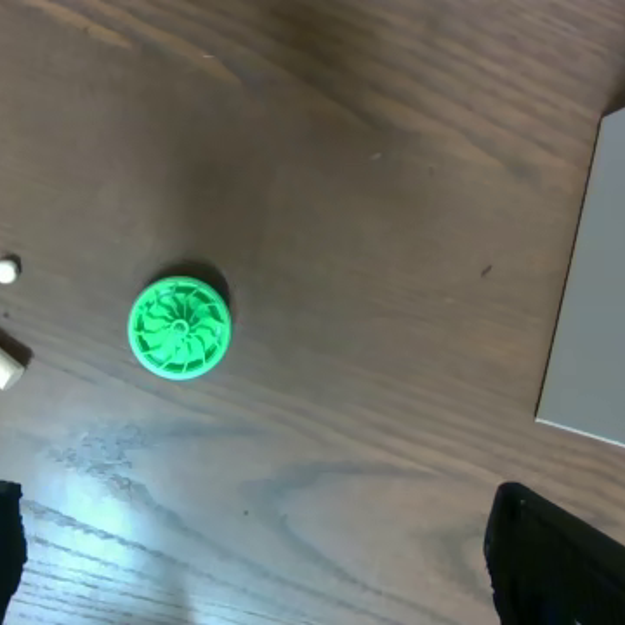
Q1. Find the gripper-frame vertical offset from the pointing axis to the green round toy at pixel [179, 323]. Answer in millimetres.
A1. Go 57 millimetres down.

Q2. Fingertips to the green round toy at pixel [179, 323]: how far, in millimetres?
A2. The gap is 192 millimetres.

